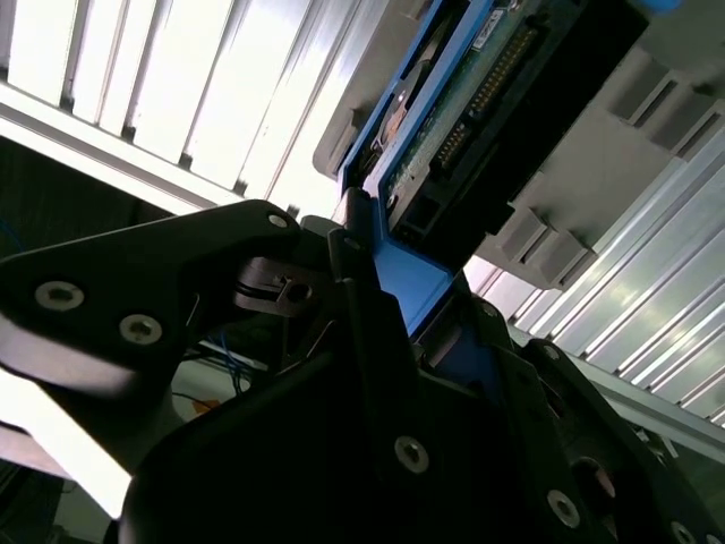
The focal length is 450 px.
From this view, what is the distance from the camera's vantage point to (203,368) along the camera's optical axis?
1322 millimetres

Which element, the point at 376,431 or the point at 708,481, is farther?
the point at 708,481

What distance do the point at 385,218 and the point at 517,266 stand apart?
0.732 feet

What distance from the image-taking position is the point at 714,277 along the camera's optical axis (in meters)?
0.345

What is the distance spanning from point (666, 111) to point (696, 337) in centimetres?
20.9

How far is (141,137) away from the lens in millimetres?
298

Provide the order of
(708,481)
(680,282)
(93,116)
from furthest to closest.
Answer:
(708,481) → (680,282) → (93,116)

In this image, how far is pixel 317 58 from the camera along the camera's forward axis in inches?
10.69

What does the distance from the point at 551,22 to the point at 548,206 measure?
229 mm

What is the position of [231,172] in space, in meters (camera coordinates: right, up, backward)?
(-0.090, 0.067, -0.310)

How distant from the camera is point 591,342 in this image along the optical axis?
38.0cm

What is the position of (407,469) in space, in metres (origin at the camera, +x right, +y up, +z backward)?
(0.006, -0.028, -0.062)

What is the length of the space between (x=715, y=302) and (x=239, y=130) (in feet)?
1.275

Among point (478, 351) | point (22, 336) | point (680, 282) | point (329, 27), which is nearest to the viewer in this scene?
point (22, 336)

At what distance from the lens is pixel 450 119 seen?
0.120 meters

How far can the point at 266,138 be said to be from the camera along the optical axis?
0.297 m

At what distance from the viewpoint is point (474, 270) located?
13.59 inches

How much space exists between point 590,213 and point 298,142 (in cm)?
20.8

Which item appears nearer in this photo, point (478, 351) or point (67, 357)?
point (67, 357)

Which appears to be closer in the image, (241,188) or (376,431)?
(376,431)

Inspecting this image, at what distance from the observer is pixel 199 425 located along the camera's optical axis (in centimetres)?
6.3

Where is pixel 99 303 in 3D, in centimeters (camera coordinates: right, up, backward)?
(-4.1, -0.5, -6.9)

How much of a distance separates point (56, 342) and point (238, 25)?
0.256m
